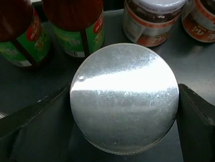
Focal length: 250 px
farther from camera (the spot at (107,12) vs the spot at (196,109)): the spot at (107,12)
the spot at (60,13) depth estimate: 19.4 cm
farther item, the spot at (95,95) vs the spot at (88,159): the spot at (88,159)
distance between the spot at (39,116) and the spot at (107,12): 23.7 cm
